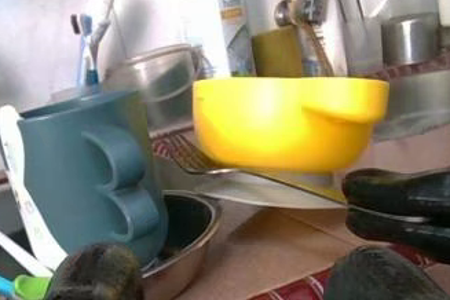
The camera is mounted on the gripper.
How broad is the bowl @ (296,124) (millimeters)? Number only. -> 47
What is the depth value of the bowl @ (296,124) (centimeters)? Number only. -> 28.0
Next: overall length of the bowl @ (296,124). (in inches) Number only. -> 4.0
